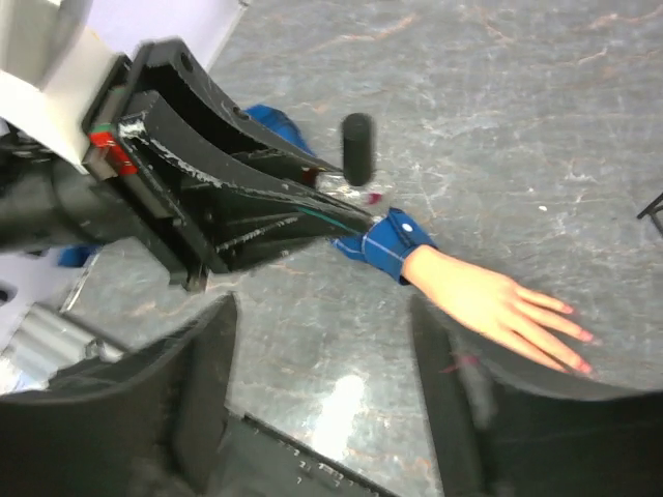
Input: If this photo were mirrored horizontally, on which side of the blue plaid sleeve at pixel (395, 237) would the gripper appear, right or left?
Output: right
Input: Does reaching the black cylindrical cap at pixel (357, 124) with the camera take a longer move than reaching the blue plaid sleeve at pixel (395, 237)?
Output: no
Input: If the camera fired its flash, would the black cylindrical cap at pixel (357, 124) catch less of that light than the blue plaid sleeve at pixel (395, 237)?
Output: no
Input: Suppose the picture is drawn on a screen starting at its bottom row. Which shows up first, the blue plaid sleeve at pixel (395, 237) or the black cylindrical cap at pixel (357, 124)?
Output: the blue plaid sleeve
